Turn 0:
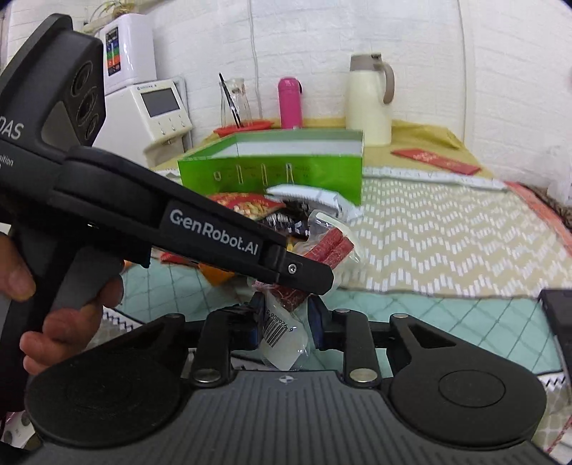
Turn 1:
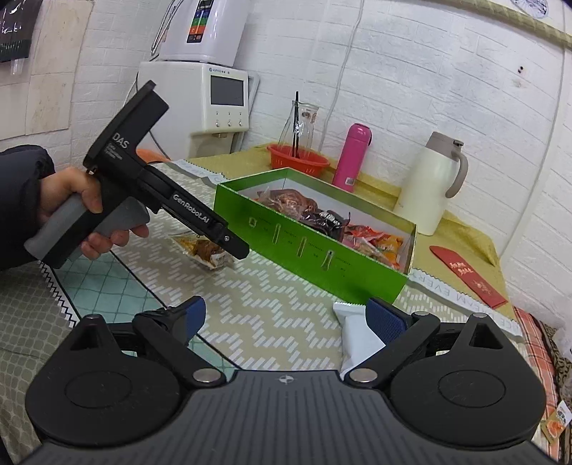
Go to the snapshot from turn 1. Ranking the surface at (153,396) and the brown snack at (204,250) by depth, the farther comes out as the brown snack at (204,250).
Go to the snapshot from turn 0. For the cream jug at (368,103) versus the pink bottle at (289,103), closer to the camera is the cream jug.
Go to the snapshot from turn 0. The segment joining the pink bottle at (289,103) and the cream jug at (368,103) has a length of 23.1 cm.
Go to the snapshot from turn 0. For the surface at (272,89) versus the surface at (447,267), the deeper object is the surface at (272,89).
